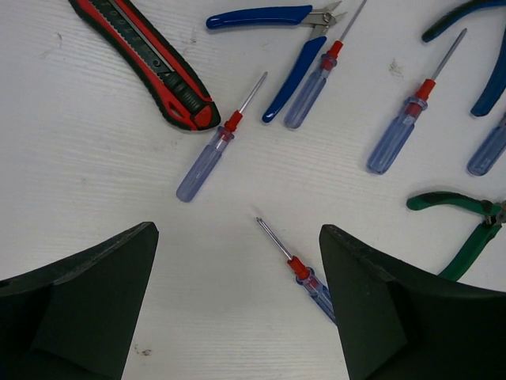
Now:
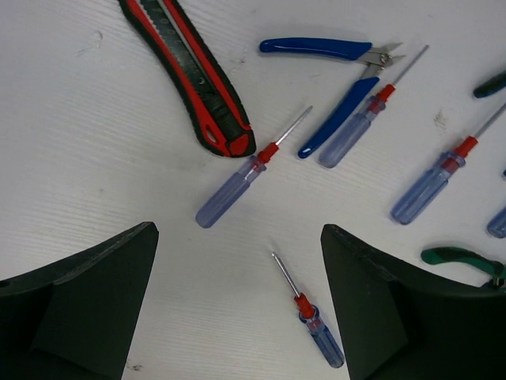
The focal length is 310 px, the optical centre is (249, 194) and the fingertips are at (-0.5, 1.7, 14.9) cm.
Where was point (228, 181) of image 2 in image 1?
[201, 155]
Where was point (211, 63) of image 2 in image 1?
[163, 45]
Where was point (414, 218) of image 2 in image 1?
[389, 165]
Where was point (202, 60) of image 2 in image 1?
[154, 43]
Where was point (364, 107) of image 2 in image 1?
[317, 66]
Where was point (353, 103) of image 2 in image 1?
[306, 64]
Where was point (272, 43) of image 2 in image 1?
[217, 19]
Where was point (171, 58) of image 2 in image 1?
[126, 46]
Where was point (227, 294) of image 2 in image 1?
[221, 267]
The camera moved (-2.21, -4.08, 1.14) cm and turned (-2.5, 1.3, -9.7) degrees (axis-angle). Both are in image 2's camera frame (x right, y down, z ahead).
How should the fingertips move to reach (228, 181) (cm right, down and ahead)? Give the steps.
Match in image 1: (201, 155)
Lens distortion: small
With the camera's turn undone = (201, 155) rotated by (2.5, -1.3, 9.7) degrees = (202, 133)
Shift in y = 133 - 181 = -48 px
Pixels from centre = 133 - 194 = -61 px
Depth = (focal length * move down - pixels from centre * move ahead) / shift = (310 * (-4.08) - (-61) * 1.14) / (-48) = (-1264.8 - (-69.54)) / (-48) = -1195.26 / (-48) = 24.9 cm
Right of the camera = (x - centre x) * depth / focal length = (228 - 249) * 24.9 / 310 = -1.7 cm
Down from the camera = (y - centre y) * depth / focal length = (181 - 194) * 24.9 / 310 = -1.0 cm
Offset = (right, down, depth) - fingertips = (-1.7, -1.0, 24.9) - (-0.5, 1.7, 14.9) = (-1.2, -2.7, 10.0) cm
Between the fingers? no
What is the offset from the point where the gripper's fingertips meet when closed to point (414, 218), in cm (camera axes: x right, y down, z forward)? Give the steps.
Match in image 1: (389, 165)
Lens distortion: small
With the camera's turn undone = (389, 165) rotated by (2.5, -1.3, 9.7) degrees = (385, 175)
Shift in y = 175 - 218 = -43 px
Pixels from centre = 175 - 194 = -19 px
Depth = (focal length * move down - pixels from centre * move ahead) / shift = (310 * (-4.08) - (-19) * 1.14) / (-43) = (-1264.8 - (-21.66)) / (-43) = -1243.14 / (-43) = 28.9 cm
Right of the camera ≈ 15.6 cm
Down from the camera ≈ 2.2 cm
Offset = (right, down, depth) - fingertips = (15.6, 2.2, 28.9) - (-0.5, 1.7, 14.9) = (16.1, 0.5, 14.0) cm
Between the fingers? no
